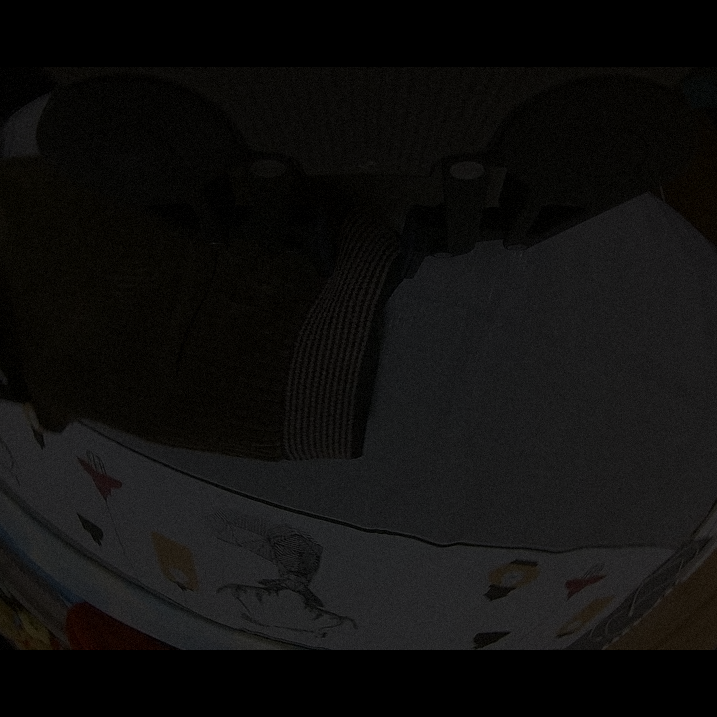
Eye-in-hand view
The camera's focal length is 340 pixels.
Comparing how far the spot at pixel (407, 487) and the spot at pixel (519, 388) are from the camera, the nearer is the spot at pixel (519, 388).
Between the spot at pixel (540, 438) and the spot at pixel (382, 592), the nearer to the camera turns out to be the spot at pixel (540, 438).
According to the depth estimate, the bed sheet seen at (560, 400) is 22.3 centimetres from the camera.
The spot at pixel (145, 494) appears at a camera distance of 29.6 centimetres.
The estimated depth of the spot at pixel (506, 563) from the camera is 28.1 centimetres.
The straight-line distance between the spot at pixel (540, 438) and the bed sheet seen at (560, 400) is 3.4 centimetres.
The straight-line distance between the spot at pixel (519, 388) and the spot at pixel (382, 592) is 26.6 centimetres.
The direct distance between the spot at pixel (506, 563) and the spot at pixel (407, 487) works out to 16.1 centimetres.
